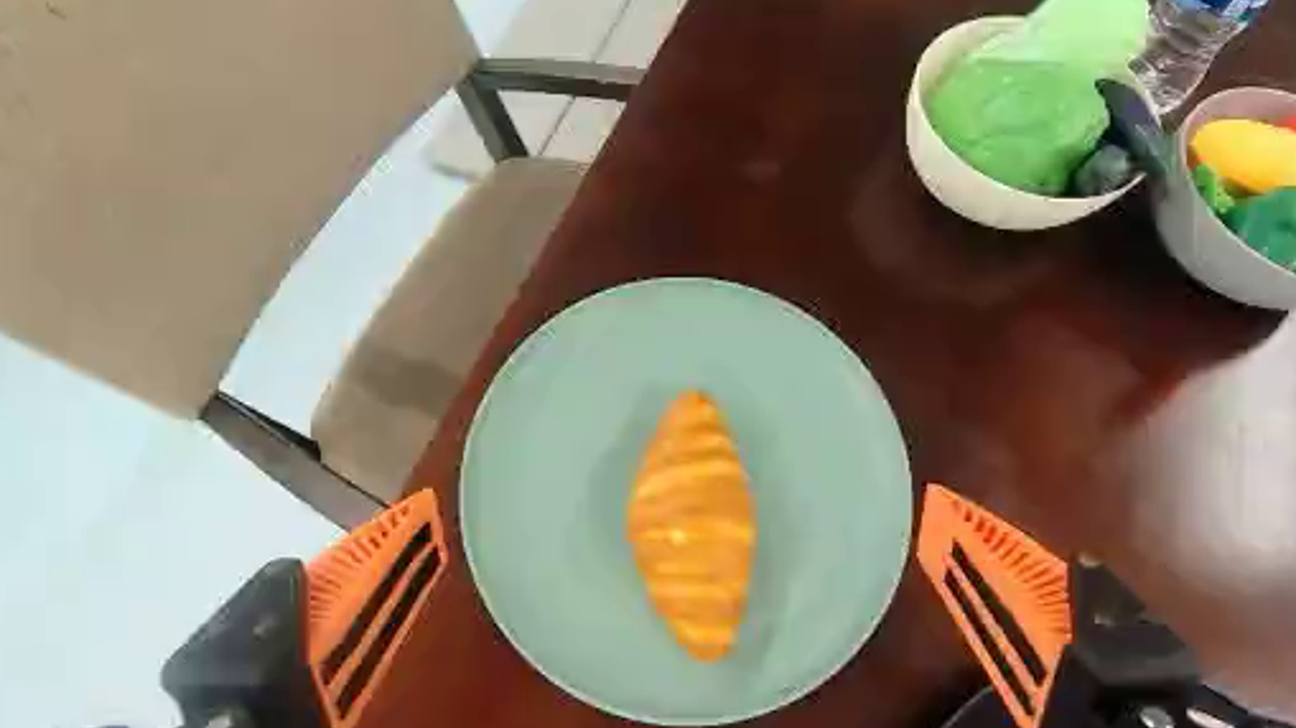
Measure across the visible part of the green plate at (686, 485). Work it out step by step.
Real span ≈ 26.3 cm
Edge pixels: (686, 278), (686, 726)
Span in the image = 726 - 278 = 448 px
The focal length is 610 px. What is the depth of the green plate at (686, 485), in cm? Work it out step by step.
Distance from the camera = focal length × real span / span in the image = 610 × 26.3 / 448 = 35.8 cm
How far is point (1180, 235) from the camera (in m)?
0.410
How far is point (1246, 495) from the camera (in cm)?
37.8
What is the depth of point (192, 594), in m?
1.033
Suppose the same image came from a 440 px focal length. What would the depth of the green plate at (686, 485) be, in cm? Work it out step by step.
Distance from the camera = focal length × real span / span in the image = 440 × 26.3 / 448 = 25.8 cm
